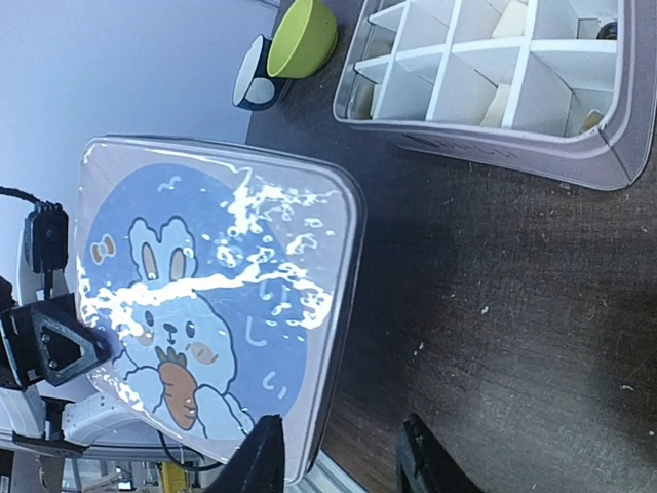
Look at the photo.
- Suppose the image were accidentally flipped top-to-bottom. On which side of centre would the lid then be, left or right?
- Left
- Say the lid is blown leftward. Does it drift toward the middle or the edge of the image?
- The edge
